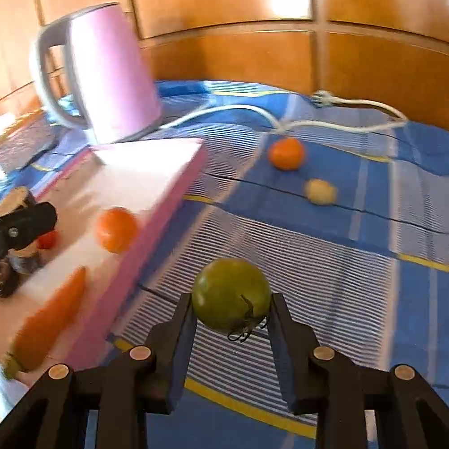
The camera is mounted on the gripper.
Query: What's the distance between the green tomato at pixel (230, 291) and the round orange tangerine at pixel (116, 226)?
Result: 5.7 inches
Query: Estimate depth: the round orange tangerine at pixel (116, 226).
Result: 8.4 inches
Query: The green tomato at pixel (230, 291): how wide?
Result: 1.3 inches
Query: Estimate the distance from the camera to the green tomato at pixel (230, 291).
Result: 4.1 inches
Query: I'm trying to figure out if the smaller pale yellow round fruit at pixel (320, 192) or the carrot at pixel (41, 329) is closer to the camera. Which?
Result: the carrot
